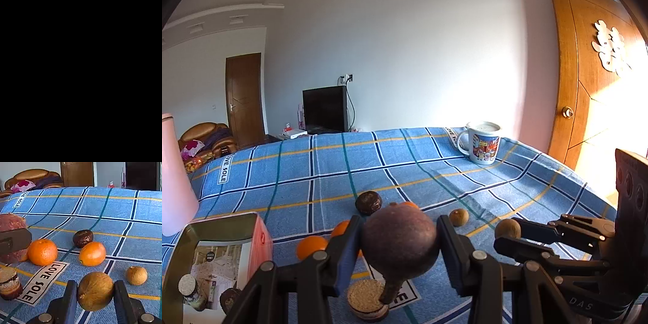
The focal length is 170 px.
Q: What depth does the camera see the small brown fruit near x=136, y=276 at (cm)? Roughly is fine.
A: ~19 cm
Q: What's the depth to point x=39, y=177 (cm)? Roughly is fine.
A: ~360 cm
Q: Estimate depth: the dark wrinkled fruit near x=83, y=238. I need it in cm. Roughly is fine.
A: ~29 cm
Q: Farther one, the brown round fruit near x=95, y=291 or the sandwich cookie near x=8, y=282?
A: the sandwich cookie
Q: Please determine whether point x=160, y=315 is closer to the camera than point x=54, y=252.
A: yes
Q: Camera-to-point x=51, y=291 range (cm)? Roughly is fine.
A: ~21 cm
Q: distance camera point x=32, y=316
I need it in cm. Roughly is fine.
A: ~17 cm
